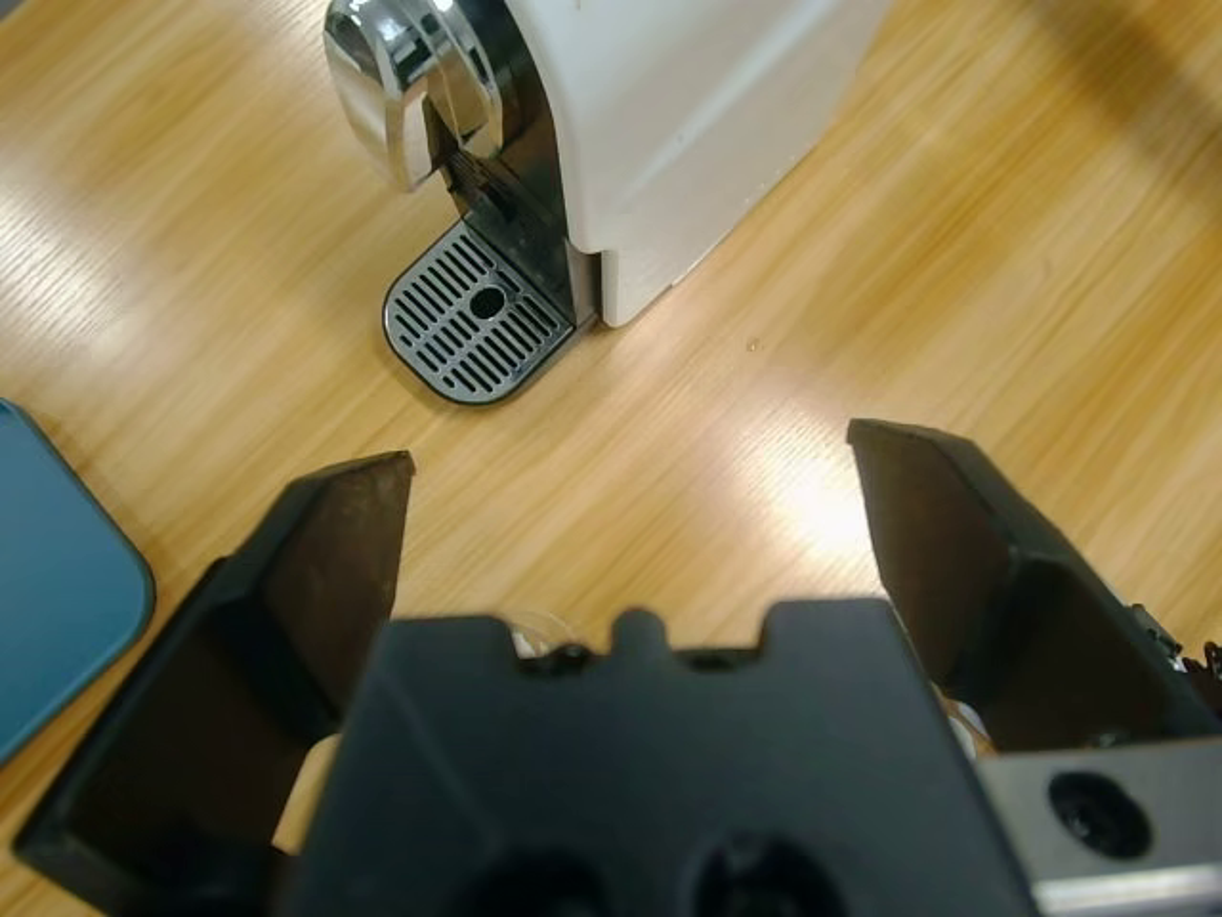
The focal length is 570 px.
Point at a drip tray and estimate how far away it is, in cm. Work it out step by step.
Pixel: (476, 325)
Opposite edges: (410, 266), (528, 376)
Span in pixels = sqrt((528 - 410)^2 + (376 - 266)^2) = 161 px
Real span ≈ 8.3 cm
Distance from the camera = focal length * real span / span in pixels = 570 * 8.3 / 161 = 29.4 cm
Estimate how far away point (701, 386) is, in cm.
32.0
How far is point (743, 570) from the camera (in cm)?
31.3
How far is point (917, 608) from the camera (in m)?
0.10
